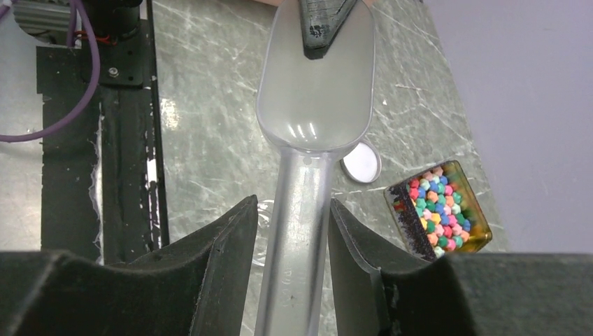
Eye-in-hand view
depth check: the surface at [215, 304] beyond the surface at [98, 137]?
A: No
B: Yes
A
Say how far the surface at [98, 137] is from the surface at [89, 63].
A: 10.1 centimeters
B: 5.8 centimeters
A
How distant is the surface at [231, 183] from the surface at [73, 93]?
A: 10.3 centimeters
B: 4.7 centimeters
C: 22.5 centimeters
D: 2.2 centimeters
C
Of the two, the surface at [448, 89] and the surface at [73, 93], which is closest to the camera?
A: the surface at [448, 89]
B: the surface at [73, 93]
B
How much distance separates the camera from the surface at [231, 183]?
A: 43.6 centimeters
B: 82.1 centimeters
A
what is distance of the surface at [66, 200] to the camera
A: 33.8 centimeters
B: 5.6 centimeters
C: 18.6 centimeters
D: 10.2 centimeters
A
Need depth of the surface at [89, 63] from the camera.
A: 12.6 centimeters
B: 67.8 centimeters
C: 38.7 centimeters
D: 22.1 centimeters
C
